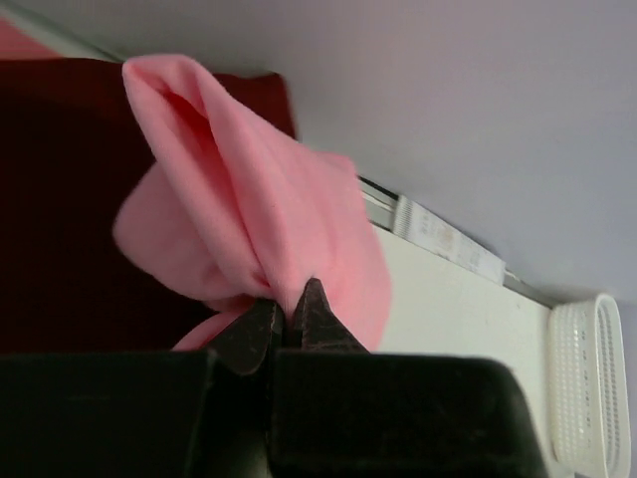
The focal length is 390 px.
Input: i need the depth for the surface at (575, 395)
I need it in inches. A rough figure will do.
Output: From where the picture was taken, the surface at (575, 395) is about 28 inches away.
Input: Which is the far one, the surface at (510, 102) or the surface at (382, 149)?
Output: Of the surface at (510, 102) and the surface at (382, 149), the one with the larger depth is the surface at (382, 149).
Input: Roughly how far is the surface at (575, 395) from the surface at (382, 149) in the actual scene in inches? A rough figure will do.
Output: Measured in 3D, the distance from the surface at (575, 395) to the surface at (382, 149) is 25 inches.
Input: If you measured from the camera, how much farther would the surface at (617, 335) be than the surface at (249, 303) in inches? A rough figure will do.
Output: Measured from the camera, the surface at (617, 335) sits behind the surface at (249, 303) by 28 inches.
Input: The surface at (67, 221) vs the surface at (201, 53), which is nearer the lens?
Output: Of the surface at (67, 221) and the surface at (201, 53), the shallower in depth is the surface at (67, 221).
